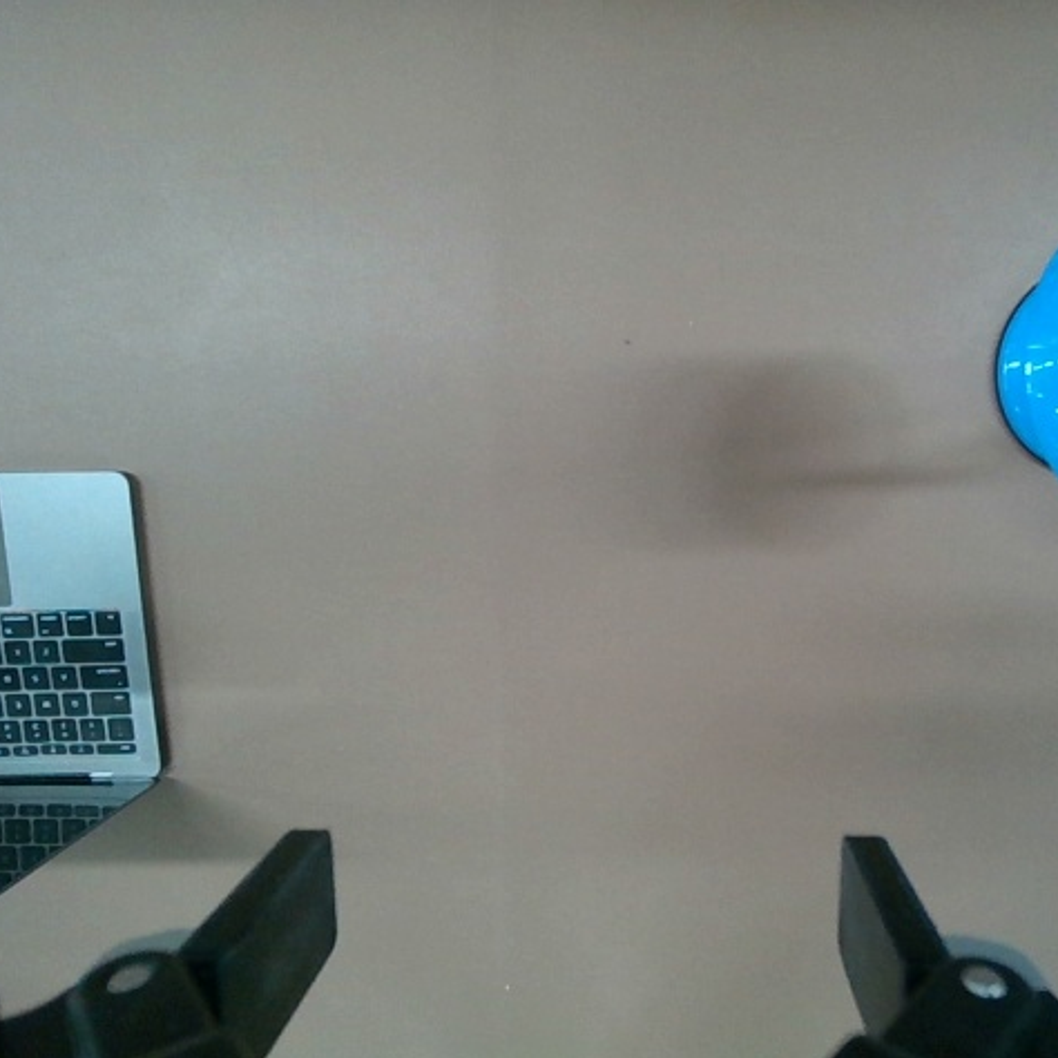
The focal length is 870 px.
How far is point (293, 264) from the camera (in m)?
0.548
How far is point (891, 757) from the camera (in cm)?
60.3
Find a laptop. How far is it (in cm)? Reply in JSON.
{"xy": [50, 742], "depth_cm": 58.3}
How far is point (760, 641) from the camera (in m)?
0.589
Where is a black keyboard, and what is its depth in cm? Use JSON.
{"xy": [30, 681], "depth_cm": 57.6}
